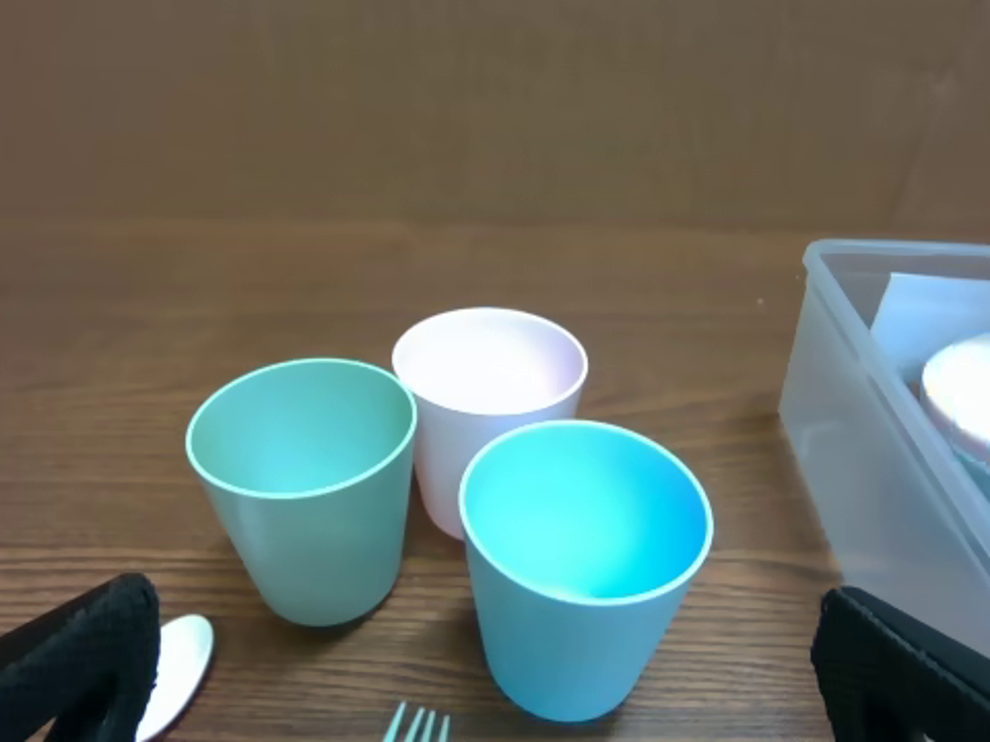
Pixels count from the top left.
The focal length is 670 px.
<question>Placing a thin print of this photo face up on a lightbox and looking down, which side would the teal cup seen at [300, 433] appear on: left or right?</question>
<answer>Left.</answer>
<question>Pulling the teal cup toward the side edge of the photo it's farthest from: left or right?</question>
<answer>Right.</answer>
